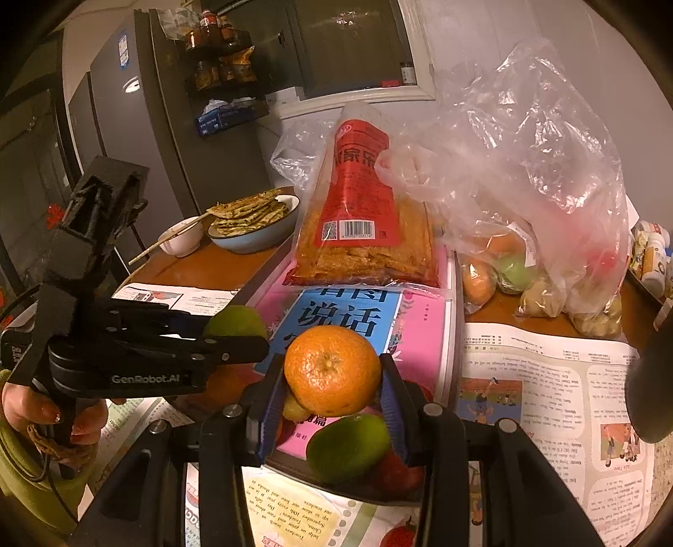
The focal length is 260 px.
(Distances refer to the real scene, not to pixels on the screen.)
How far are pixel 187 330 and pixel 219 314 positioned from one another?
32mm

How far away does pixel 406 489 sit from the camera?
0.347 feet

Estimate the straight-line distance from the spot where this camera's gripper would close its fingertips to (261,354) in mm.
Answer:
67

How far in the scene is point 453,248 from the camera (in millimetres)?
256

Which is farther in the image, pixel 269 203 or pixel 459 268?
pixel 269 203

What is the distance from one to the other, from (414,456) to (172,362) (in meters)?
0.105

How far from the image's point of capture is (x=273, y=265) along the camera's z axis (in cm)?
32.9

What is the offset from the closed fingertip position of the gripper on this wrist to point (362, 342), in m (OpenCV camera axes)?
(0.011, -0.017, -0.024)

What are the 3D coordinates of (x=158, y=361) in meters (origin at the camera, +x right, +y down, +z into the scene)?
(-0.079, 0.030, 0.094)

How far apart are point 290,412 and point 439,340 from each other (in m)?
0.140

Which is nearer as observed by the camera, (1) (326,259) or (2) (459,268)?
(2) (459,268)

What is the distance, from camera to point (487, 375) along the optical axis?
18.4cm

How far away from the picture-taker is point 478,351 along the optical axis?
205 mm

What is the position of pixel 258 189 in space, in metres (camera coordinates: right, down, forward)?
(-0.399, -0.555, 1.251)

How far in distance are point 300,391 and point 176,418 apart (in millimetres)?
196

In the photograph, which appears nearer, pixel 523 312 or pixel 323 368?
pixel 323 368

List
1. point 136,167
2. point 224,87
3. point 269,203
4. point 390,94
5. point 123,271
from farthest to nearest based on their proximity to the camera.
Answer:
point 123,271, point 390,94, point 224,87, point 269,203, point 136,167

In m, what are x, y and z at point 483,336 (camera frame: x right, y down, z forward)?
(0.142, 0.040, 0.213)

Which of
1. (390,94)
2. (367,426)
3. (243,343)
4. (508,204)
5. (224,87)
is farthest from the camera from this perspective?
(390,94)

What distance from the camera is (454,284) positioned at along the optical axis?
0.823ft

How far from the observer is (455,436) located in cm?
6.2

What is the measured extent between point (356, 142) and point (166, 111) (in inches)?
34.69

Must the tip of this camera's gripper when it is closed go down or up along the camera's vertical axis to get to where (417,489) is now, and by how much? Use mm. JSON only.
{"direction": "down", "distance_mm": 69}

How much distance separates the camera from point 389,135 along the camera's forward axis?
290mm

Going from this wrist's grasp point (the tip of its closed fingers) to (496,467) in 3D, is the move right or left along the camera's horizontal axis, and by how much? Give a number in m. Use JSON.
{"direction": "right", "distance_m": 0.046}

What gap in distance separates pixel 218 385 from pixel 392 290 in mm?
199

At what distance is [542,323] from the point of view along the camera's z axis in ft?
0.677
